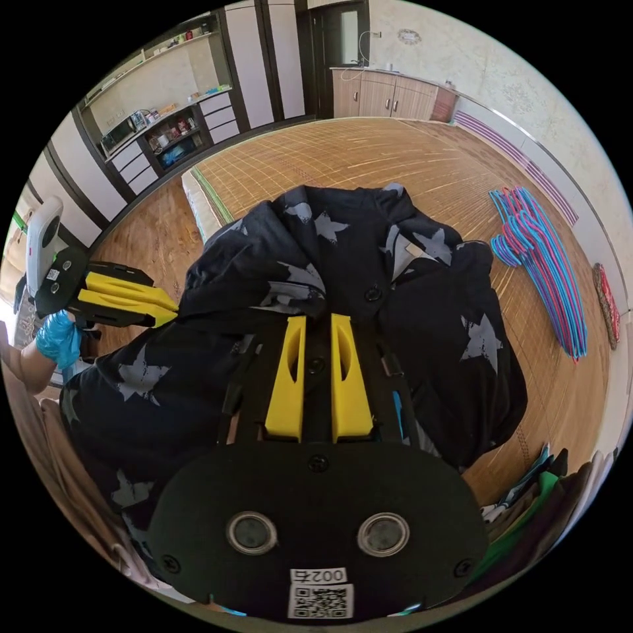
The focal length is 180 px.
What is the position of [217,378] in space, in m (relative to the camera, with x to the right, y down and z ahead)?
(-0.119, 0.066, 0.190)

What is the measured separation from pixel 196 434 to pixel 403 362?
0.827 ft

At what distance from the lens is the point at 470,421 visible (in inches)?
6.10

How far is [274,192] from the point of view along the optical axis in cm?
32.2

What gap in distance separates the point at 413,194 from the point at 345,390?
43.5 cm

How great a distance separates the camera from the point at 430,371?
0.185 m

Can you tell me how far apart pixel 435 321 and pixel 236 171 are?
567 millimetres

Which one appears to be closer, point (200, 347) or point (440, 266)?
point (200, 347)

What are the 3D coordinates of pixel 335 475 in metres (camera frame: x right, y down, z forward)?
(0.005, 0.043, 0.041)

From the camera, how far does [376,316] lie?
0.676ft

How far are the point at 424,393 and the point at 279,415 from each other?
18.2 centimetres

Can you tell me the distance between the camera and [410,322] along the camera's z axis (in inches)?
7.95

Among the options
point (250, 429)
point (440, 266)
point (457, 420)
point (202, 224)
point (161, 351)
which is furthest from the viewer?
point (202, 224)

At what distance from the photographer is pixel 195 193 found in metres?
0.354

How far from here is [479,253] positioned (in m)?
0.219

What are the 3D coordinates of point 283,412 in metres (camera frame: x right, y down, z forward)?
(-0.013, 0.034, 0.063)

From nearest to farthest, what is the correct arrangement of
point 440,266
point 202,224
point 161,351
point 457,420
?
1. point 457,420
2. point 161,351
3. point 440,266
4. point 202,224

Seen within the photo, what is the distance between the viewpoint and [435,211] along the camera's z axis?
0.296 m

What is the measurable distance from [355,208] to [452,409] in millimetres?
325

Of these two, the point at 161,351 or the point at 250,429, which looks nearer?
the point at 250,429

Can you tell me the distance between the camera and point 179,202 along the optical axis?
4.188 ft

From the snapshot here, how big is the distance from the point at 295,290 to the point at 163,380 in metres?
0.197

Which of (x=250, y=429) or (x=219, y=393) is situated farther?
(x=219, y=393)
